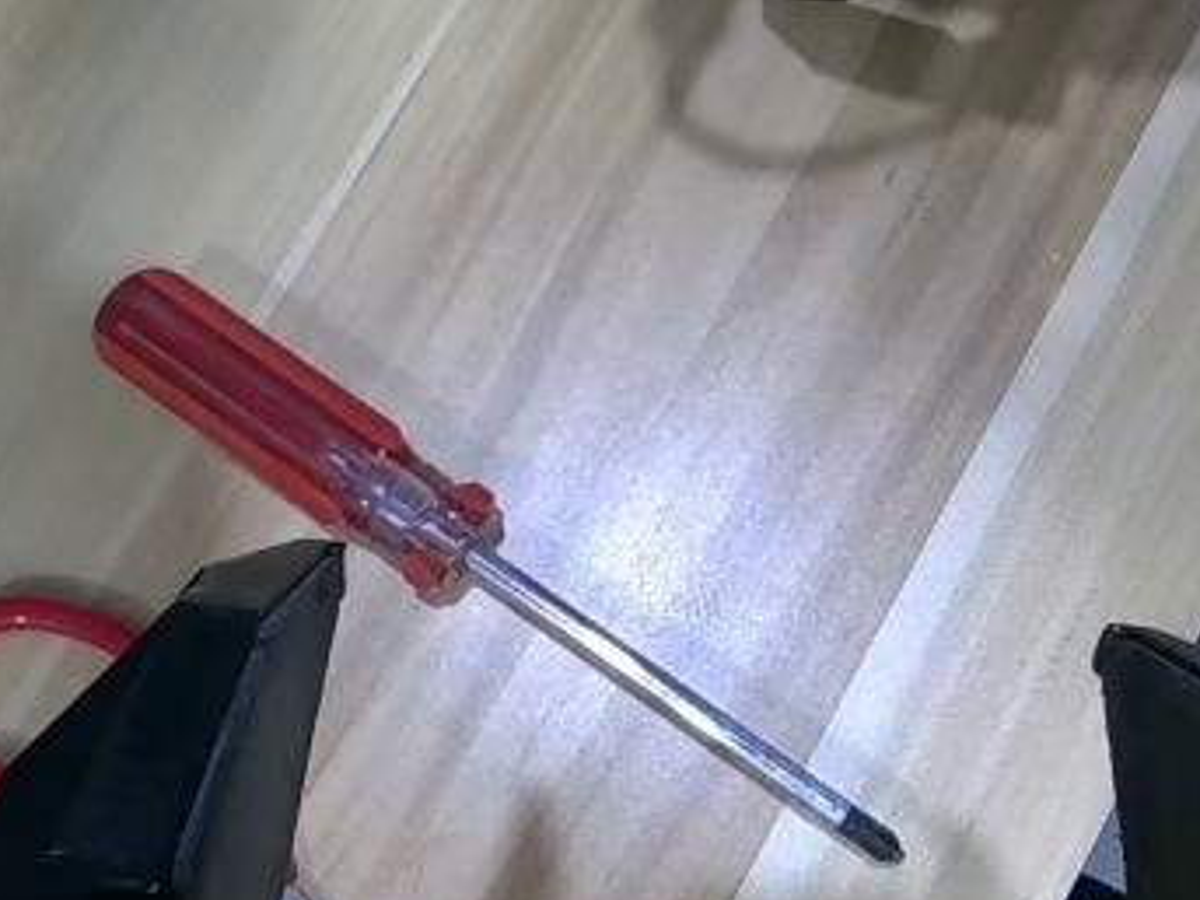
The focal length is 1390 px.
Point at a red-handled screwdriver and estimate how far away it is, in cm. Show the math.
Location: (316, 442)
Opposite edges: (107, 295), (897, 862)
Span in the image = √((897 − 107)² + (862 − 295)²) = 972 px
Physical span ≈ 18.7 cm
Depth = focal length × physical span / span in the image = 1390 × 18.7 / 972 = 26.7 cm
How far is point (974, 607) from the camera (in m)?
0.254
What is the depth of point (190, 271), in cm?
29.3
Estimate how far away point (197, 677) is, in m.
0.099
